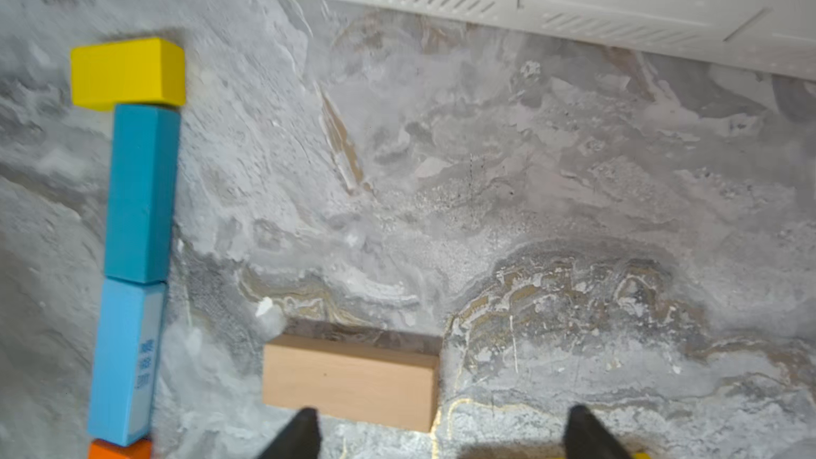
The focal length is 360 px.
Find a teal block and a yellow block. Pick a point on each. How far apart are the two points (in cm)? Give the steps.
Teal block: pixel (144, 150), depth: about 19.7 cm
Yellow block: pixel (133, 70), depth: about 19.6 cm
Gap in the image plane: about 4.1 cm
Depth gap = 19.7 - 19.6 = 0.1 cm
Straight-line distance = sqrt(gap in the image plane^2 + depth gap^2) = sqrt(4.1^2 + 0.1^2) = 4.1 cm
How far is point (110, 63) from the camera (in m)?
0.199
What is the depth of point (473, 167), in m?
0.177
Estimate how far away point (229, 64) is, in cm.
20.2
